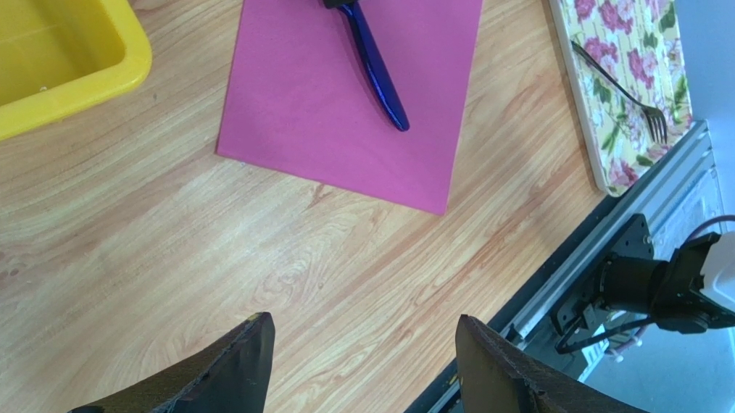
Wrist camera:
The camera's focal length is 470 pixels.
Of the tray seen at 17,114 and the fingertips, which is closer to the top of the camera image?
the tray seen at 17,114
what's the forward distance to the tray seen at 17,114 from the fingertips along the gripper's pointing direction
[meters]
roughly 0.094 m
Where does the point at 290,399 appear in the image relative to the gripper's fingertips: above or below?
below
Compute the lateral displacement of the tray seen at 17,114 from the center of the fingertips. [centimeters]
left 14.9 cm
